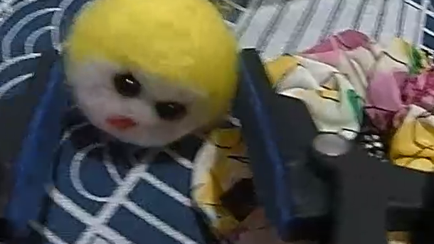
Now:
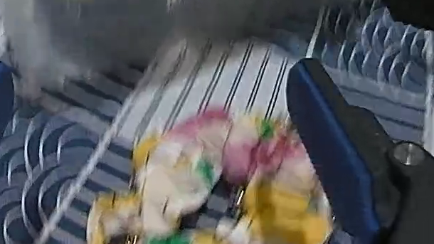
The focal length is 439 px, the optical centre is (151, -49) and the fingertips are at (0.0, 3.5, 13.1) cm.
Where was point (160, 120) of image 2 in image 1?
[282, 41]
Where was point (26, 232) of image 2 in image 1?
[108, 176]
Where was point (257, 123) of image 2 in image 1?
[406, 52]
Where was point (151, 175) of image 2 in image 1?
[294, 96]
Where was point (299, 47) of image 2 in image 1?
out of view
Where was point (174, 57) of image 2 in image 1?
out of view
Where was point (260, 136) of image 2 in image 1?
[410, 67]
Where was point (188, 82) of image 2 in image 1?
[311, 3]
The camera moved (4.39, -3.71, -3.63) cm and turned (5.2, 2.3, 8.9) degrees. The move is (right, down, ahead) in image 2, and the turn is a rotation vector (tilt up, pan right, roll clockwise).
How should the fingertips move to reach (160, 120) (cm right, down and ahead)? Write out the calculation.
Same point in image 1: (282, 41)
Lens distortion: significant, but it mostly cancels in the depth
Corrected for the turn = (282, 41) rotated by (-5.2, -2.3, -8.9) degrees = (281, 62)
Shift in x = 281 - 160 = 121 px
Pixels from centre = 281 - 151 = 130 px
Depth = (focal length × move right - pixels from centre × move ahead) / shift = (439 × 4.39 - 130 × (-3.63)) / 121 = (1927.21 - (-471.9)) / 121 = 2399.11 / 121 = 19.8 cm
Right of the camera ≈ 0.4 cm
Down from the camera ≈ 8.0 cm
From the fingertips = (right, down, depth) - fingertips = (0.4, 8.0, 19.8) - (0.0, 3.5, 13.1) = (0.4, 4.5, 6.7) cm
Is that point where the fingertips would close? no
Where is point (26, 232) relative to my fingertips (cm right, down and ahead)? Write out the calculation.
Same point in image 1: (108, 176)
Lens distortion: too large to triangulate
Depth by eye ≈ 14.5 cm
Right of the camera ≈ -5.0 cm
Down from the camera ≈ 11.3 cm
From the fingertips = (right, down, depth) - fingertips = (-5.0, 11.3, 14.5) - (0.0, 3.5, 13.1) = (-5.0, 7.8, 1.4) cm
Is that point where the fingertips would close? no
